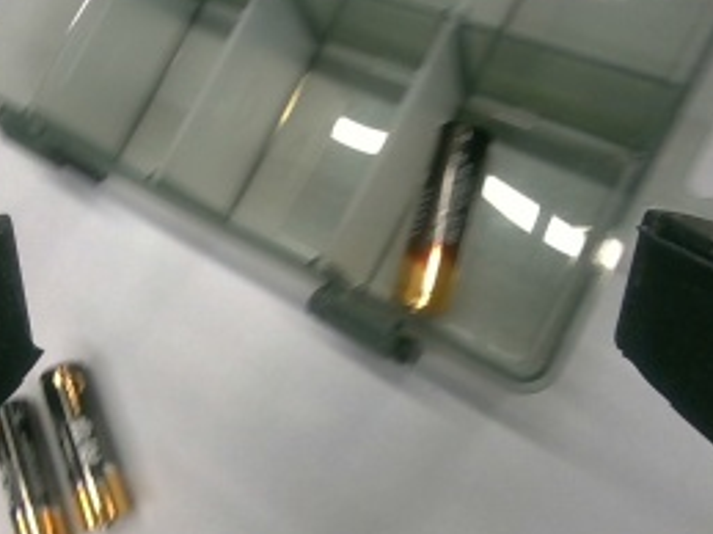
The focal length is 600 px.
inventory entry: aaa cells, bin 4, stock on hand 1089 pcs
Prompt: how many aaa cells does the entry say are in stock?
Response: 1089 pcs

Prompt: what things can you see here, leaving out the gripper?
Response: a clear divided box and three batteries

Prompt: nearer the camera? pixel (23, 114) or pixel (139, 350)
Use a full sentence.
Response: In the comparison between pixel (23, 114) and pixel (139, 350), the closer to the camera is pixel (23, 114).

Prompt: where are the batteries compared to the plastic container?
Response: one inside it, two on the surface outside

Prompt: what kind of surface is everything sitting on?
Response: it's all on a plain, pale whitish-grey surface.

